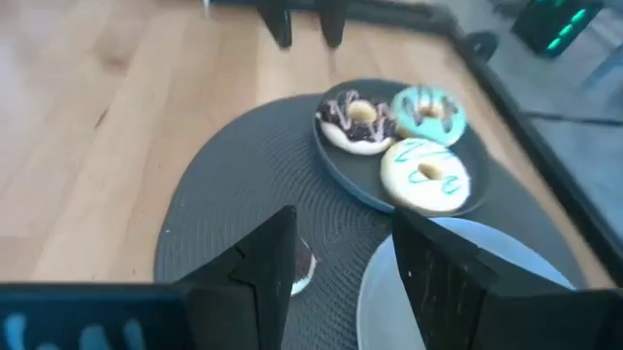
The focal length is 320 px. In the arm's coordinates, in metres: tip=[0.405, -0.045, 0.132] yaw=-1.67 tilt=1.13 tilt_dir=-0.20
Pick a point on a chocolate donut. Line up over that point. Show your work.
Chocolate donut: at (305, 266)
Spot straight below the gripper: (283, 341)
Offset right in the image ≈ 0.011 m
Offset up in the image ≈ 0.049 m
Image right, in the arm's axes = (cos(yaw), sin(yaw)) = (cos(-1.67), sin(-1.67)) = (-0.099, -0.995)
Image up, in the arm's axes = (-sin(yaw), cos(yaw)) = (0.995, -0.099)
Move = offset right · image right + offset up · image up = 0.011 · (-0.099, -0.995) + 0.049 · (0.995, -0.099) = (0.048, -0.016) m
Target = tip + move = (0.405, -0.045) + (0.048, -0.016) = (0.453, -0.061) m
Length of the move = √(0.048² + (-0.016)²) = 0.051 m
Lined up before moving (within 0.02 m)? 0.051 ≥ 0.02, so no
